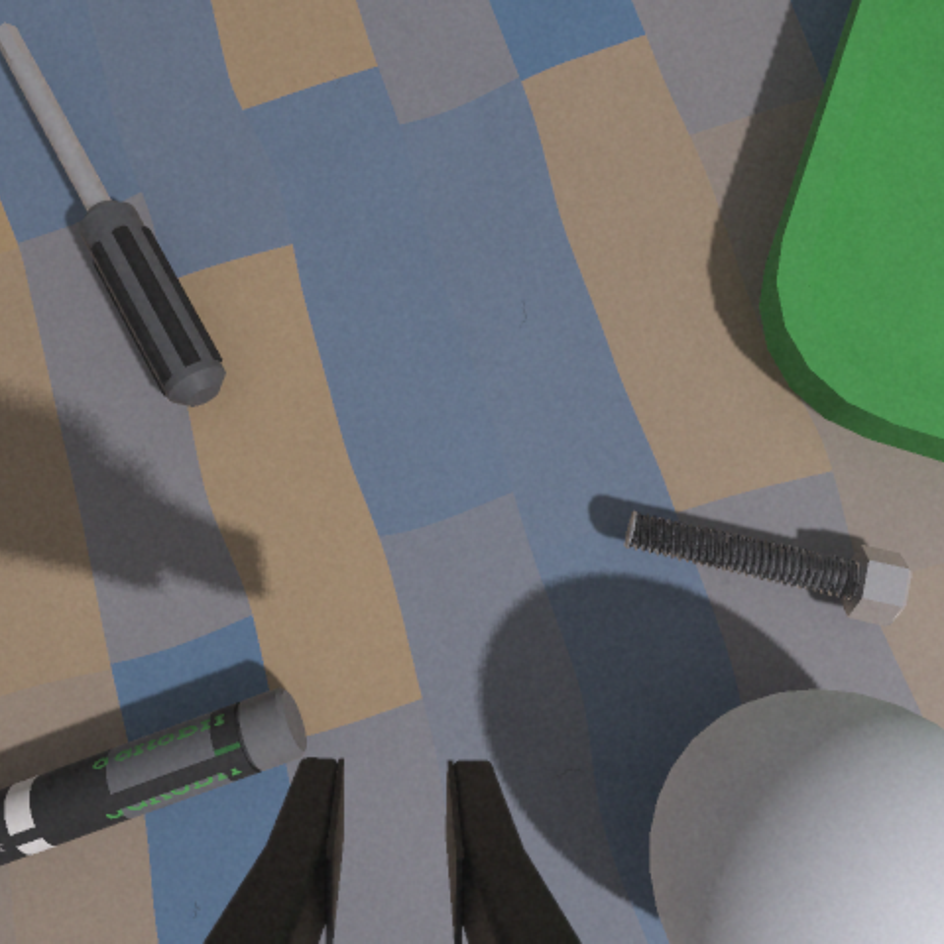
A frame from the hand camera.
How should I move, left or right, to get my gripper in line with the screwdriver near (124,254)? left
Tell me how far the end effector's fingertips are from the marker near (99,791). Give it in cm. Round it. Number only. 8
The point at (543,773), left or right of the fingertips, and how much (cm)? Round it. 3 right
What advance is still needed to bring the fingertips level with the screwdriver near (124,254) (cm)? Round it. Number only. 9
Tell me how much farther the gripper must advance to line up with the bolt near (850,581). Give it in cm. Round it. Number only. 5
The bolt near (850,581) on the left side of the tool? no
